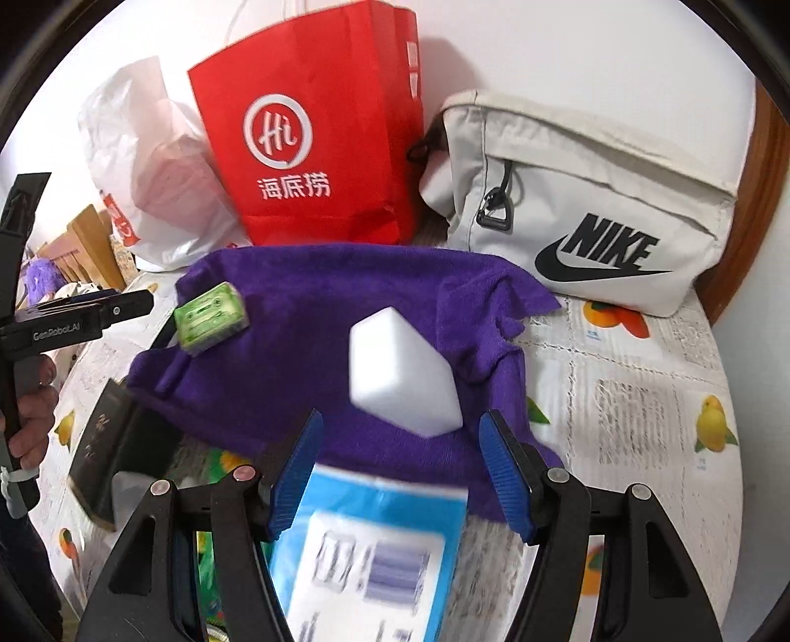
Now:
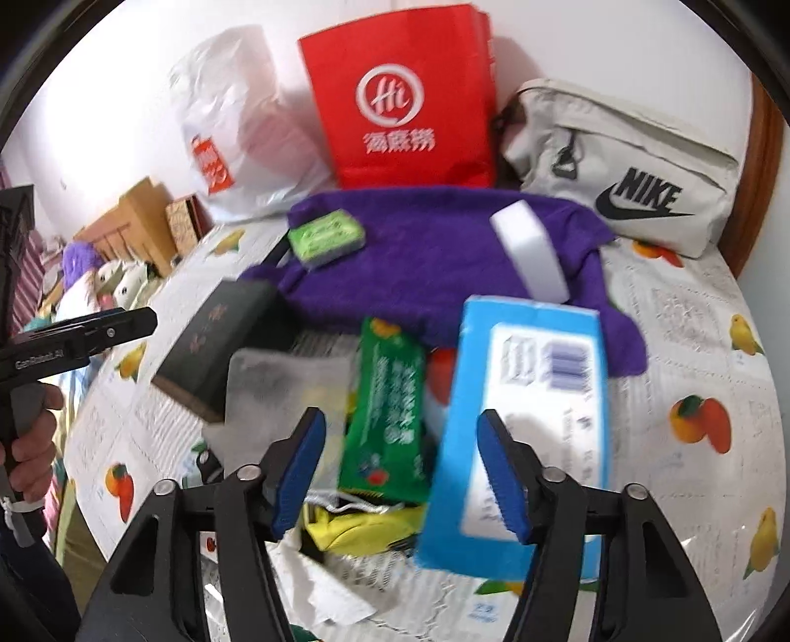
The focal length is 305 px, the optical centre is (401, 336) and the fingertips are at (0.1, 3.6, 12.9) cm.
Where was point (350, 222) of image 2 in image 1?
[231, 300]
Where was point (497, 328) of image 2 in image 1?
[317, 517]
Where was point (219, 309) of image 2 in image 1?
[103, 420]
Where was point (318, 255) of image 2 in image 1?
[197, 342]
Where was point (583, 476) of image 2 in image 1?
out of view
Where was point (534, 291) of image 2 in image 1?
[404, 425]
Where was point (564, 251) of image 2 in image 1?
[476, 341]
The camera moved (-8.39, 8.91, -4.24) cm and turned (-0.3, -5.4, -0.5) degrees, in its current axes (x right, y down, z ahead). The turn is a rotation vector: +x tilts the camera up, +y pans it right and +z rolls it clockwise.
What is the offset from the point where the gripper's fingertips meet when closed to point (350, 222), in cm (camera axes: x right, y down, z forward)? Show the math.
In image 1: (231, 300)
Lens distortion: too large to triangulate
Depth by eye ≈ 32.0 cm
Right of the camera ≈ -5.7 cm
Down from the camera ≈ -12.6 cm
Offset = (right, down, depth) - fingertips = (-5.7, -12.6, 32.0) - (0.1, 3.6, 12.9) = (-5.8, -16.2, 19.1) cm
Between the fingers? no
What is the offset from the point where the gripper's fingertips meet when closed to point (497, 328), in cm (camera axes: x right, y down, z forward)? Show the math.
In image 1: (317, 517)
Lens distortion: too large to triangulate
Depth by eye ≈ 16.8 cm
Right of the camera ≈ 5.5 cm
Down from the camera ≈ -0.5 cm
Offset = (right, down, depth) - fingertips = (5.5, -0.5, 16.8) - (0.1, 3.6, 12.9) = (5.4, -4.1, 3.9) cm
Between the fingers? no
